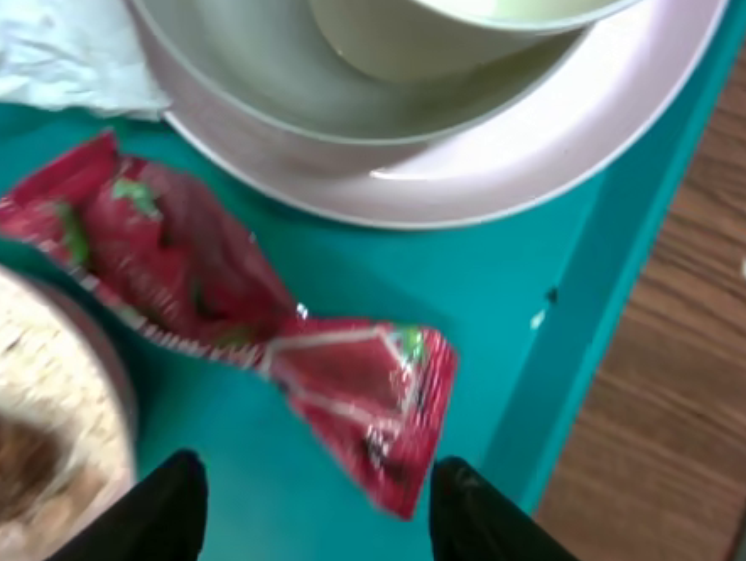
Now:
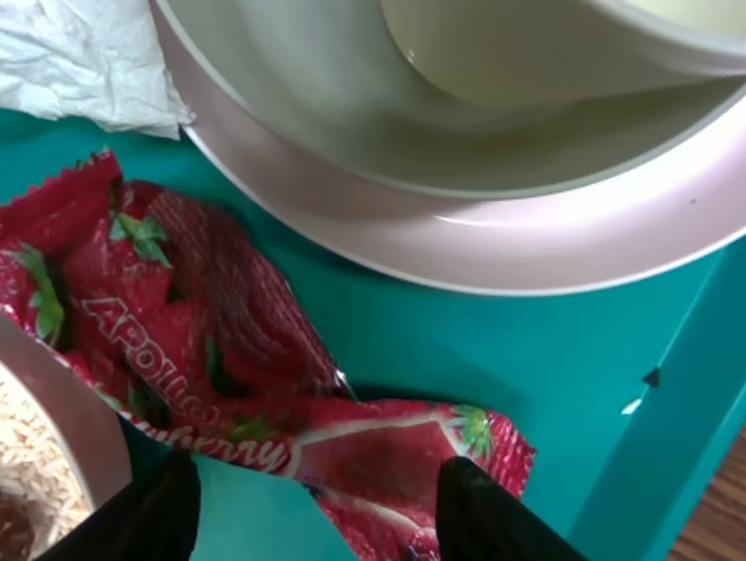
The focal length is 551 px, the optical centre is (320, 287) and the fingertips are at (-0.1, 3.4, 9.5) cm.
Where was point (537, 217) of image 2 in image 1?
[447, 168]
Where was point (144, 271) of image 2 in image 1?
[141, 221]
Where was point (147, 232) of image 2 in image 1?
[142, 191]
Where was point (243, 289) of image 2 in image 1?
[219, 240]
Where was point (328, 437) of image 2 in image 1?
[292, 343]
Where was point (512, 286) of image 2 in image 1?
[431, 219]
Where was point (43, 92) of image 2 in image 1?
[50, 88]
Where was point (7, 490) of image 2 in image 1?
[33, 421]
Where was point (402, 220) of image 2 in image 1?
[341, 177]
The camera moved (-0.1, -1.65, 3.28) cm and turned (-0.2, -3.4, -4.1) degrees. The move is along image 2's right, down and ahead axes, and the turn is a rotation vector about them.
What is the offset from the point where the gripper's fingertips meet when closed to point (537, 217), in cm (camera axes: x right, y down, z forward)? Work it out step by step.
In image 1: (447, 168)
Lens distortion: small
Without the rotation = (447, 168) rotated by (0.2, 3.4, 4.1) degrees = (490, 175)
Shift in x = 490 - 537 = -47 px
Pixels from centre = 490 - 320 = 170 px
Depth = (focal length * move right - pixels from centre * move ahead) / shift = (551 * (-0.1) - 170 * 3.28) / (-47) = (-55.1 - 557.6) / (-47) = -612.7 / (-47) = 13.0 cm
Right of the camera = (x - centre x) * depth / focal length = (537 - 320) * 13.0 / 551 = 5.1 cm
Down from the camera = (y - centre y) * depth / focal length = (217 - 287) * 13.0 / 551 = -1.7 cm
Offset = (right, down, depth) - fingertips = (5.1, -1.7, 13.0) - (-0.1, 3.4, 9.5) = (5.2, -5.1, 3.5) cm
If I closed now, would that point be between the fingertips? no
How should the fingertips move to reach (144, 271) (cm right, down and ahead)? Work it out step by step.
In image 1: (141, 221)
Lens distortion: small
Without the rotation = (141, 221) rotated by (0.2, 3.4, 4.1) degrees = (182, 209)
Shift in y = 209 - 271 = -62 px
Pixels from centre = 209 - 287 = -78 px
Depth = (focal length * move down - pixels from centre * move ahead) / shift = (551 * (-1.65) - (-78) * 3.28) / (-62) = (-909.15 - (-255.84)) / (-62) = -653.31 / (-62) = 10.5 cm
Right of the camera = (x - centre x) * depth / focal length = (144 - 320) * 10.5 / 551 = -3.4 cm
Down from the camera = (y - centre y) * depth / focal length = (271 - 287) * 10.5 / 551 = -0.3 cm
Offset = (right, down, depth) - fingertips = (-3.4, -0.3, 10.5) - (-0.1, 3.4, 9.5) = (-3.3, -3.7, 1.0) cm
If I closed now, would that point be between the fingertips? no
